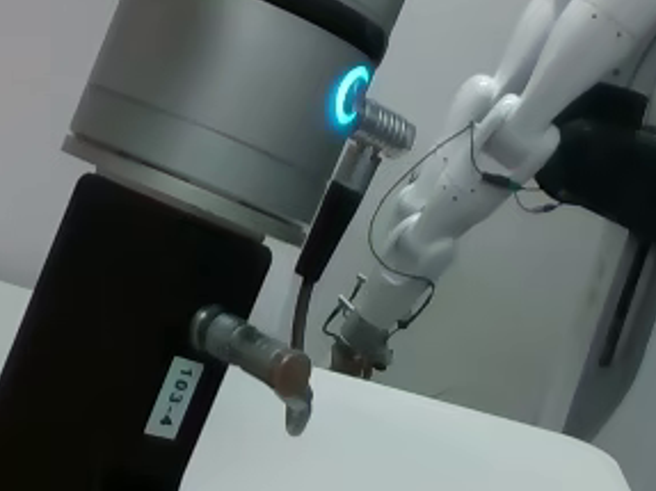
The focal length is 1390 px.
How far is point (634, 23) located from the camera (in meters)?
1.84

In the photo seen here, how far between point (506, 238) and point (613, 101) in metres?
0.65

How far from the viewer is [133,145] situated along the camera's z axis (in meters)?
0.27

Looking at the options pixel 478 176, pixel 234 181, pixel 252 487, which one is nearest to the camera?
pixel 234 181

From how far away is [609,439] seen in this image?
6.753ft

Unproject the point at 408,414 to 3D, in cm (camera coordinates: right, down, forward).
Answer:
(4.3, 9.1, 75.0)

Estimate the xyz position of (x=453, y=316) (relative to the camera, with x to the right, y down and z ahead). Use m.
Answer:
(0.231, 0.132, 2.615)

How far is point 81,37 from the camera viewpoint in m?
0.79

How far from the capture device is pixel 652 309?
2024 mm

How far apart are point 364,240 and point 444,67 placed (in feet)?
1.83

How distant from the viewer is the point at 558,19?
188.6 cm

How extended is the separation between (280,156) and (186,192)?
0.067 ft

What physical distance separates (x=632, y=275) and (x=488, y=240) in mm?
559

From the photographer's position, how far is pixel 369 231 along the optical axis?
206.2 cm

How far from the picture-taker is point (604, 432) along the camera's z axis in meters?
2.06

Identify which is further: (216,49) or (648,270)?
(648,270)

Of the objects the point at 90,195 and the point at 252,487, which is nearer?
the point at 90,195

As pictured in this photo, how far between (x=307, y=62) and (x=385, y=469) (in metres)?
0.40

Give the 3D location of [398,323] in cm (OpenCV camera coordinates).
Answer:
(10.3, 11.3, 204.4)

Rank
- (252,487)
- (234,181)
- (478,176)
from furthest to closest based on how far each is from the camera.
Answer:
(478,176) > (252,487) > (234,181)

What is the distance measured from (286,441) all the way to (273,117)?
15.75 inches

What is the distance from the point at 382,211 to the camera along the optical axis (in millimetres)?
2044
